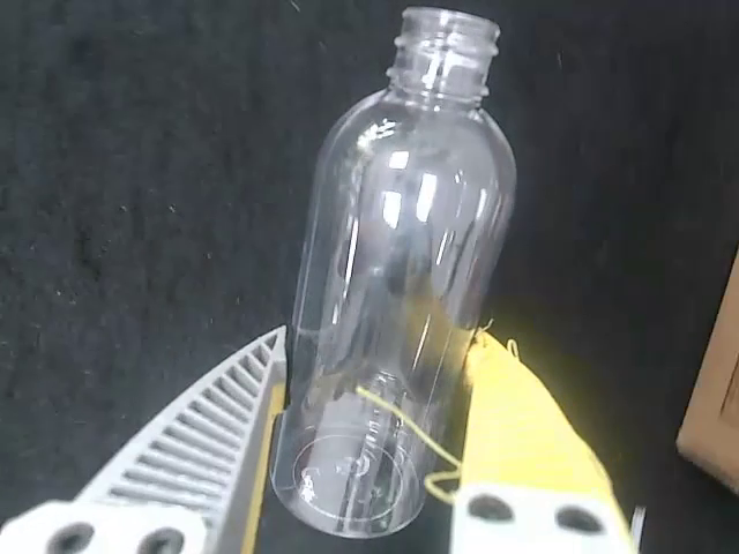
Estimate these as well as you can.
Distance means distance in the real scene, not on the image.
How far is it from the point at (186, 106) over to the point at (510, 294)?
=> 4.9 in.
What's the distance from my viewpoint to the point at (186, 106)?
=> 6.9 in.
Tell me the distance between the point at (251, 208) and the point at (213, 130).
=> 1.1 in.
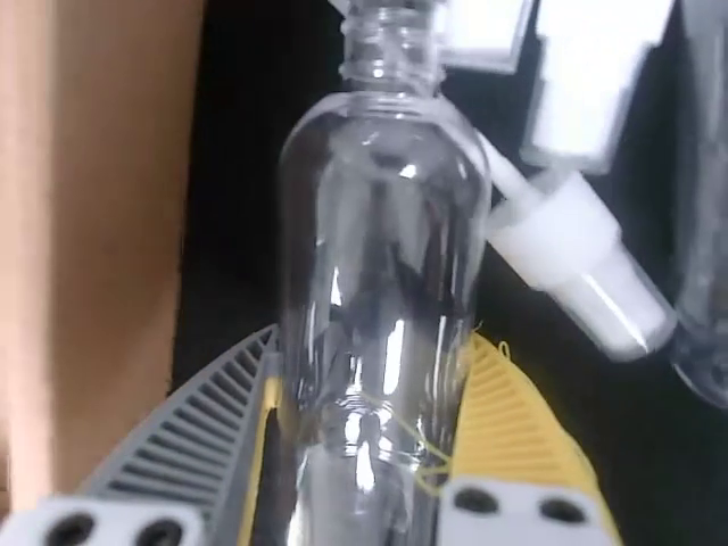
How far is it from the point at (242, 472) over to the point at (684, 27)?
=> 5.2 in.
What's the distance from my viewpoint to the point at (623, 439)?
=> 5.7 in.
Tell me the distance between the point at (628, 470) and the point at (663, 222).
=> 2.8 in.
